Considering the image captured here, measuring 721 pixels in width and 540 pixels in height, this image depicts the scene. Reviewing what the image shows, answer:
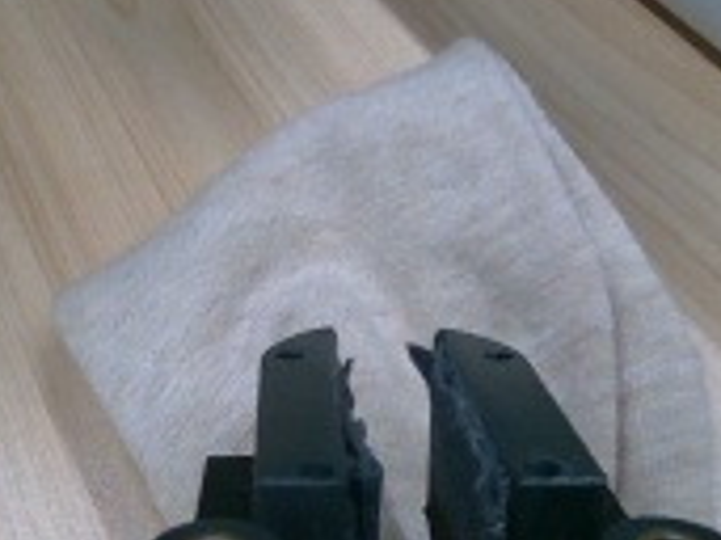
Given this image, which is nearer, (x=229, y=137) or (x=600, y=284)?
(x=600, y=284)

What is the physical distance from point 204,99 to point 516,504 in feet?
0.504

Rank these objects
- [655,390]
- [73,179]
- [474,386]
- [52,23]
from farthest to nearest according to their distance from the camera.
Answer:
[52,23], [73,179], [655,390], [474,386]

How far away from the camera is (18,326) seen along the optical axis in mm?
169

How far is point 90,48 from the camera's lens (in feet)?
0.697

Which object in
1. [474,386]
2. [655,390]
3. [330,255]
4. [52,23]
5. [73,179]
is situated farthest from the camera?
[52,23]

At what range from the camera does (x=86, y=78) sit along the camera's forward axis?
0.207m

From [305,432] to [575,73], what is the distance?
0.145 metres

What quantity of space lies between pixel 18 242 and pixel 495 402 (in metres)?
0.133

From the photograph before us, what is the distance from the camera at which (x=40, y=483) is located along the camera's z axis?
0.150 meters

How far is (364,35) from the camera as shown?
0.209m

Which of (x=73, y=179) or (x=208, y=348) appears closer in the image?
(x=208, y=348)

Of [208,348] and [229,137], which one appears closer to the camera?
[208,348]

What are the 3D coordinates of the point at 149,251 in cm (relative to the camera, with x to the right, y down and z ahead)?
(-3.5, -0.3, 15.1)

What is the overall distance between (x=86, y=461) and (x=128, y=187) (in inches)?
2.38

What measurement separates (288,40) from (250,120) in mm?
25

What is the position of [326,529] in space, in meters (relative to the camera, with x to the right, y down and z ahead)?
(-0.002, 0.019, 0.064)

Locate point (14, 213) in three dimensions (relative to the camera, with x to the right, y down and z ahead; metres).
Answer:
(-0.071, -0.012, 0.185)

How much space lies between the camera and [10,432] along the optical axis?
0.512ft

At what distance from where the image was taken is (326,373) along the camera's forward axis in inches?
3.25

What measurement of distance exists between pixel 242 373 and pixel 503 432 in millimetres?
67

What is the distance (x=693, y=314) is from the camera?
0.533 ft

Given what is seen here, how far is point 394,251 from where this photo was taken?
0.135m
